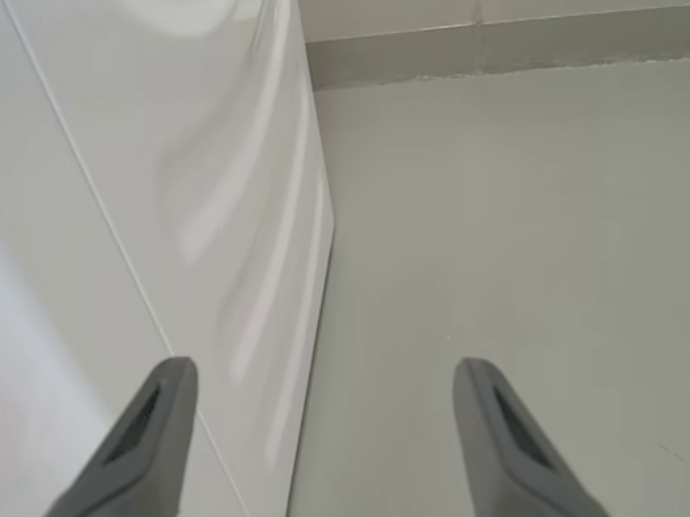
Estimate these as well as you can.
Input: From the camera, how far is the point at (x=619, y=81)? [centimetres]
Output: approx. 97.8 centimetres
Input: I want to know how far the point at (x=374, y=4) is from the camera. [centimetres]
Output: approx. 108.8 centimetres
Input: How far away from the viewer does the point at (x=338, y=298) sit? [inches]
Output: approx. 27.0 inches
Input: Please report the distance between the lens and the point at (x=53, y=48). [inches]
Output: approx. 8.4 inches
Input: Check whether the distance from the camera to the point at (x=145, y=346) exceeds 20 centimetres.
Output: yep
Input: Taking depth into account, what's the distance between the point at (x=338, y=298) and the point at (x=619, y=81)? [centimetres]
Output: approx. 57.5 centimetres
